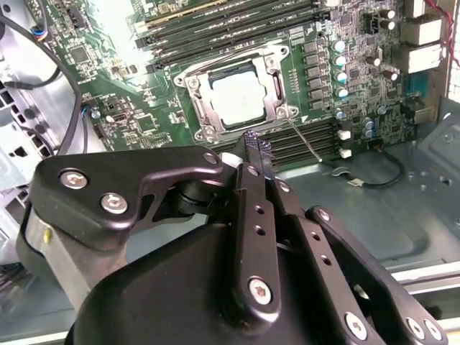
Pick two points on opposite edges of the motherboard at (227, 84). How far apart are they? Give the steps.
Physical span ≈ 30.7 cm
Edges: (80, 84), (427, 84)
Apparent span = 427 - 80 = 347 px
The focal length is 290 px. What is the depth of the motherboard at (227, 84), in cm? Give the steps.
Depth = focal length · physical span / apparent span = 290 · 30.7 / 347 = 25.7 cm
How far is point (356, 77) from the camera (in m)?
0.25
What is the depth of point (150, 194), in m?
0.09
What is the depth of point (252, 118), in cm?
26.4
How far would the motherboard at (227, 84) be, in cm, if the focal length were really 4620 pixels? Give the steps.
Depth = focal length · physical span / apparent span = 4620 · 30.7 / 347 = 408.7 cm
